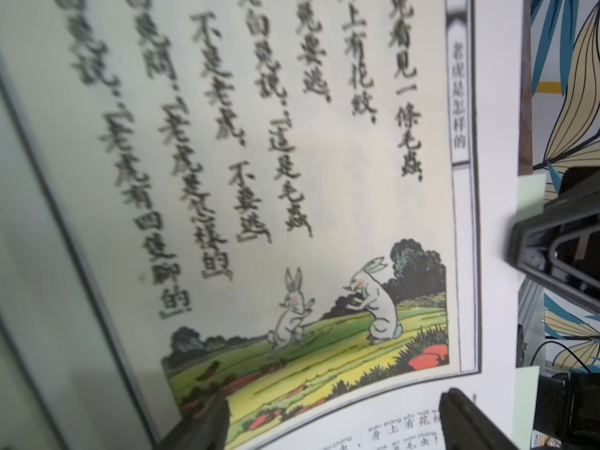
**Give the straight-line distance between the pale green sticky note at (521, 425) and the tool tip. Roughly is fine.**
Approximately 5 inches.

